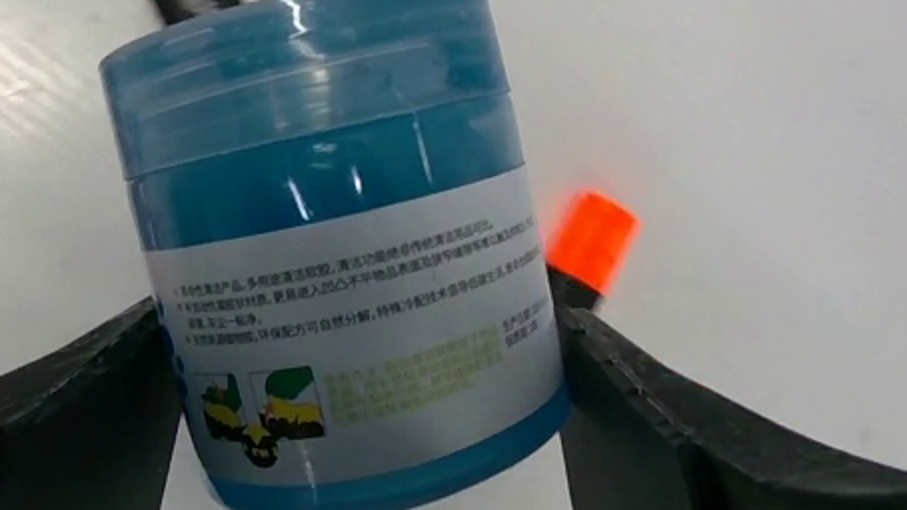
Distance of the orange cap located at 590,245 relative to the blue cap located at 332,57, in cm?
20.4 centimeters
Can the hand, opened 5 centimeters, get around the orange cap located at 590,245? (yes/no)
Yes
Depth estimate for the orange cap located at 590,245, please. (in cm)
28.8 centimeters
